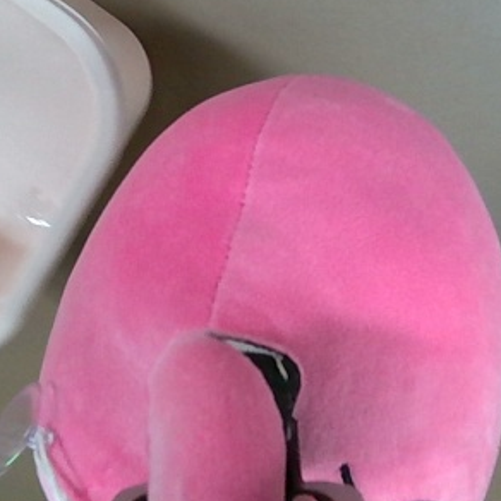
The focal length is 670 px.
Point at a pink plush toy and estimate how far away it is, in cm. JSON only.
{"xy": [304, 220], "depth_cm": 17.6}
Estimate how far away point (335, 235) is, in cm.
17.7
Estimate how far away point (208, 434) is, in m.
0.113
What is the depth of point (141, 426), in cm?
15.5
